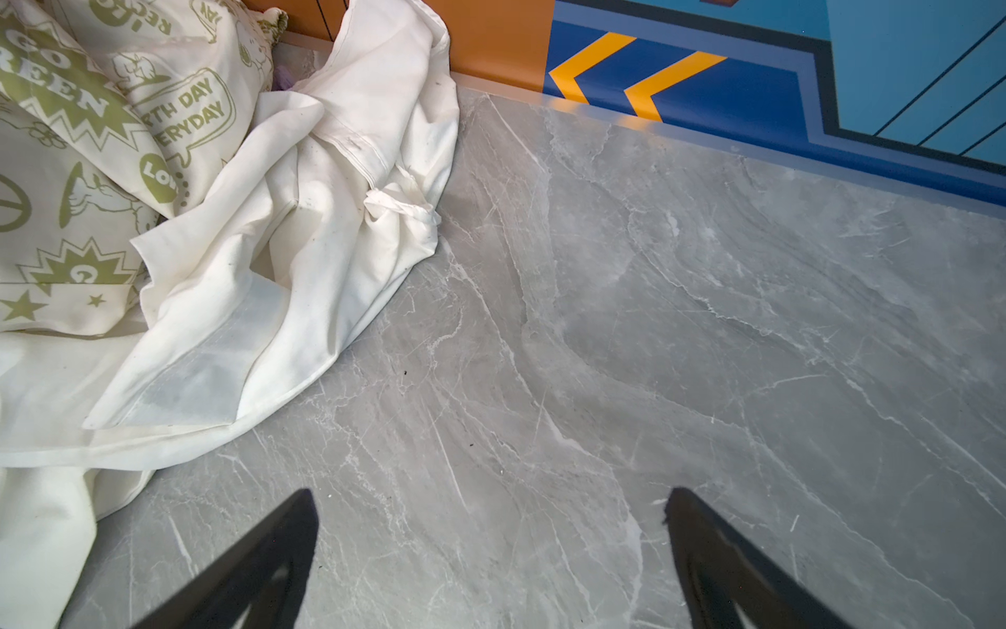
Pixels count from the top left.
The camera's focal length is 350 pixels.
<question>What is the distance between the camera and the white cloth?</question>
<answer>246 millimeters.</answer>
